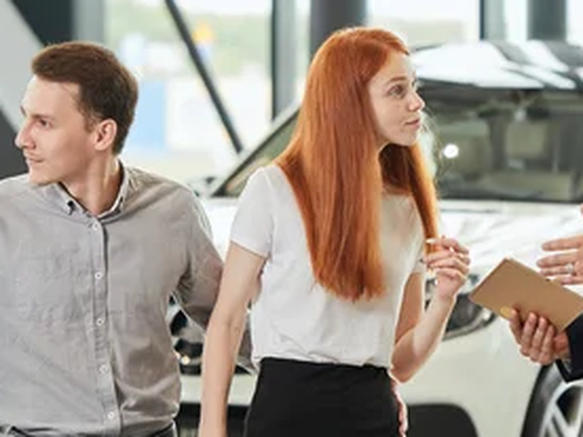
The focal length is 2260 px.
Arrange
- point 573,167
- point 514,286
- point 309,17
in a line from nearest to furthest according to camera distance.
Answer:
point 514,286 < point 573,167 < point 309,17

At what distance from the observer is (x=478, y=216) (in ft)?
25.9

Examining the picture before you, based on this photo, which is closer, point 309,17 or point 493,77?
point 493,77

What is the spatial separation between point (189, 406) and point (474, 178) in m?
1.64

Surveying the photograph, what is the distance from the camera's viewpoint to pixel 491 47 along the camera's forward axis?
8933 mm

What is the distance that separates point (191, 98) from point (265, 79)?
452 millimetres

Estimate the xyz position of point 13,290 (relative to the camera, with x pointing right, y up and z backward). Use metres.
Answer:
(-0.53, -0.14, -4.32)

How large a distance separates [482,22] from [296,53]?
114 centimetres

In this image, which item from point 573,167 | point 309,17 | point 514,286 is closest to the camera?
point 514,286

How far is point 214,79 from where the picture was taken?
13084 mm

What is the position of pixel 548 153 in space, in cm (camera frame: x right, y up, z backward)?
(94, 24, -825)

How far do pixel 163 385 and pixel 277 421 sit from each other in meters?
0.28

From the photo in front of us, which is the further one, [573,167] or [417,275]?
[573,167]

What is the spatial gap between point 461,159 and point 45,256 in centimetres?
422

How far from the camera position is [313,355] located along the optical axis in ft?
14.9

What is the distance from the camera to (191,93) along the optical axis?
43.1 ft

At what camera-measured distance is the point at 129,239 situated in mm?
4368

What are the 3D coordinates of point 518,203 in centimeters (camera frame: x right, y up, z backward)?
(81, 5, -805)

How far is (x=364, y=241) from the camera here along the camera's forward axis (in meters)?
4.49

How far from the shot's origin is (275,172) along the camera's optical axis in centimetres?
460

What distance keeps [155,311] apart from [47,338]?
224 millimetres

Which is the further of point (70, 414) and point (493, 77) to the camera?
point (493, 77)

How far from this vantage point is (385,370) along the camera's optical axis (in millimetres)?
4608
